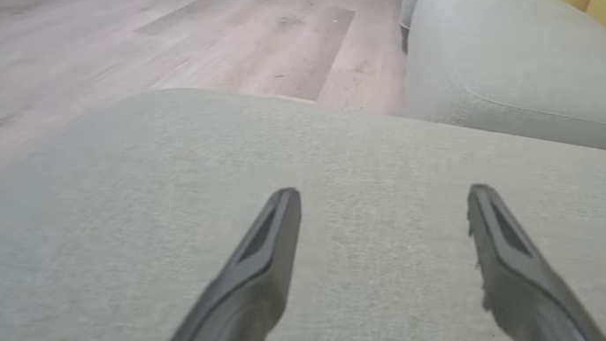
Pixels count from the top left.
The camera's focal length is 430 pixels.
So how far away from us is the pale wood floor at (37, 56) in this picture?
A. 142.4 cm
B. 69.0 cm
A. 142.4 cm
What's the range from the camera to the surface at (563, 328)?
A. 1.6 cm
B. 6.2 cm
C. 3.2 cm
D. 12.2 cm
B. 6.2 cm
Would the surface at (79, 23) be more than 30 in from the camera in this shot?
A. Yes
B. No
A. Yes
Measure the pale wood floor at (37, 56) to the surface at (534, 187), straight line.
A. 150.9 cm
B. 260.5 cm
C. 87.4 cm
A. 150.9 cm
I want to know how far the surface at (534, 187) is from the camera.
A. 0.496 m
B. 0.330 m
B. 0.330 m
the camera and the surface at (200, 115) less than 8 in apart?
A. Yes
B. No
B. No
